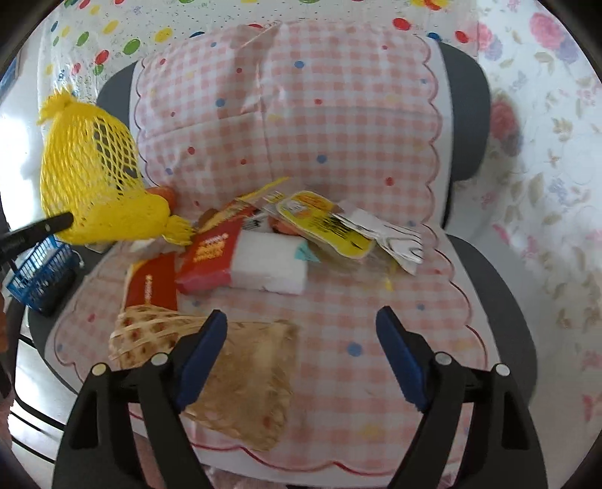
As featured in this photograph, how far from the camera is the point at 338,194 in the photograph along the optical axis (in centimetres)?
37.4

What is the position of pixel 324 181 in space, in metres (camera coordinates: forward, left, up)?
(0.364, -0.039, 0.117)

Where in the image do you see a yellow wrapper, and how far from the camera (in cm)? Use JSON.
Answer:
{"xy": [324, 221], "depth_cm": 28.6}

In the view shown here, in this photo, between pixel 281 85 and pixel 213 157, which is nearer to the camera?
pixel 281 85

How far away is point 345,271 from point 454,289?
148mm

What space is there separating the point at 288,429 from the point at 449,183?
0.41 meters

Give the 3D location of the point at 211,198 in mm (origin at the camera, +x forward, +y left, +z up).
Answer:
(393, 162, 102)

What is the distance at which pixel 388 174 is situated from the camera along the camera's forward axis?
0.34m

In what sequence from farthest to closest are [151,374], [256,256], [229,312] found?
[256,256] > [229,312] > [151,374]

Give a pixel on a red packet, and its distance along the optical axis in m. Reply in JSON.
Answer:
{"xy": [209, 260], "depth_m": 0.232}

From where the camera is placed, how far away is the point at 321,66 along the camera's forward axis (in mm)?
261

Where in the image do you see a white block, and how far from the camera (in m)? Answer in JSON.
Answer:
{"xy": [269, 265], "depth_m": 0.240}

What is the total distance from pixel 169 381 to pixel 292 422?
129 millimetres

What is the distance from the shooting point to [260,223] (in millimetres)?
286

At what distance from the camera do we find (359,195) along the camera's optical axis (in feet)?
1.21

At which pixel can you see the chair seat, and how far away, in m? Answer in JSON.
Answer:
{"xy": [338, 312], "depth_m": 0.232}

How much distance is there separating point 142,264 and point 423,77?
502mm

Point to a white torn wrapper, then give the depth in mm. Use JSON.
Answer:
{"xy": [391, 237], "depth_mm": 289}

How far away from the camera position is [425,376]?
0.06m

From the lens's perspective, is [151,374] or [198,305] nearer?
[151,374]

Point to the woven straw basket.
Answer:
(240, 380)

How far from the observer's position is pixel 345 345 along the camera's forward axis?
0.664ft

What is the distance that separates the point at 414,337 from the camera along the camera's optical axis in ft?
0.28
